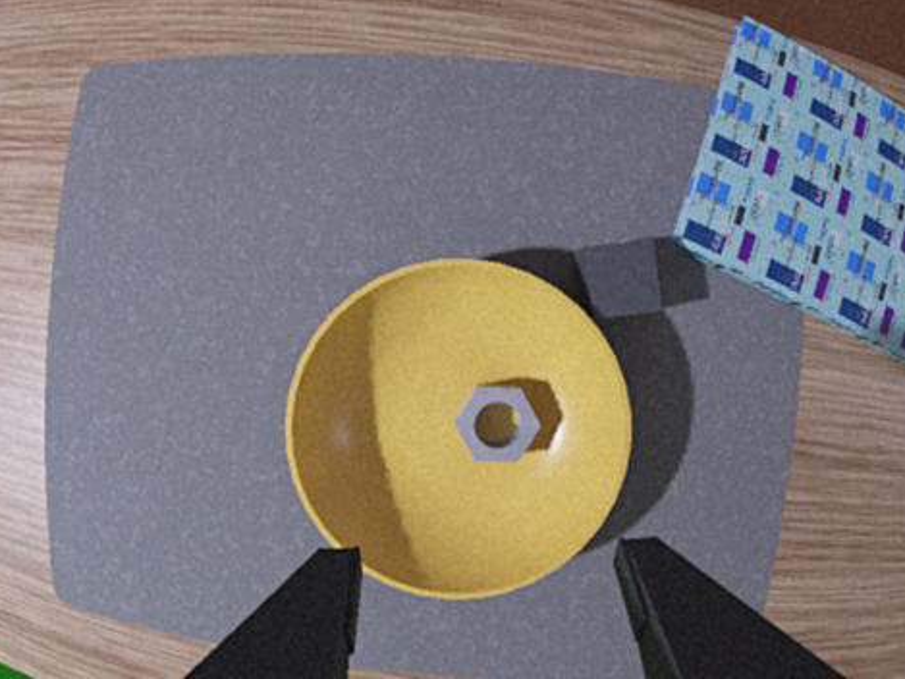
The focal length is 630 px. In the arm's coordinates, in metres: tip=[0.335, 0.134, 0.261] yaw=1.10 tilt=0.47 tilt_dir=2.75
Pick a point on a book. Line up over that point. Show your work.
Book: at (840, 205)
Going straight down, the gripper lands at: (473, 421)
Offset right in the picture ≈ 0.228 m
Offset up in the picture ≈ 0.118 m
Picture right, in the arm's axes = (cos(yaw), sin(yaw)) = (cos(1.10), sin(1.10)) = (0.454, 0.891)
Picture up, in the arm's axes = (-sin(yaw), cos(yaw)) = (-0.891, 0.454)
Move = offset right × picture right + offset up × picture up = 0.228 × (0.454, 0.891) + 0.118 × (-0.891, 0.454) = (-0.002, 0.257) m
New position = tip + move = (0.335, 0.134) + (-0.002, 0.257) = (0.333, 0.391) m
Length of the move = √((-0.002)² + 0.257²) = 0.257 m
Lined up before the move (within 0.02 m)? 0.257 ≥ 0.02, so no
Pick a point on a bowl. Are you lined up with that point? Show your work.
Bowl: at (410, 450)
Going straight down, the gripper lands at: (473, 421)
Offset right in the picture ≈ -0.034 m
Offset up in the picture ≈ -0.019 m
Picture right, in the arm's axes = (cos(yaw), sin(yaw)) = (cos(1.10), sin(1.10)) = (0.454, 0.891)
Picture up, in the arm's axes = (-sin(yaw), cos(yaw)) = (-0.891, 0.454)
Move = offset right × picture right + offset up × picture up = -0.034 × (0.454, 0.891) + (-0.019) × (-0.891, 0.454) = (0.001, -0.039) m
New position = tip + move = (0.335, 0.134) + (0.001, -0.039) = (0.336, 0.095) m
Length of the move = √(0.001² + (-0.039)²) = 0.039 m
Lined up (within 0.02 m)? 0.039 ≥ 0.02, so no
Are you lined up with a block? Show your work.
Block: at (616, 278)
Going straight down, the gripper lands at: (473, 421)
Offset right in the picture ≈ 0.074 m
Offset up in the picture ≈ 0.071 m
Picture right, in the arm's axes = (cos(yaw), sin(yaw)) = (cos(1.10), sin(1.10)) = (0.454, 0.891)
Picture up, in the arm's axes = (-sin(yaw), cos(yaw)) = (-0.891, 0.454)
Move = offset right × picture right + offset up × picture up = 0.074 × (0.454, 0.891) + 0.071 × (-0.891, 0.454) = (-0.030, 0.098) m
New position = tip + move = (0.335, 0.134) + (-0.030, 0.098) = (0.305, 0.232) m
Length of the move = √((-0.030)² + 0.098²) = 0.102 m
Lined up (within 0.02 m)? 0.102 ≥ 0.02, so no
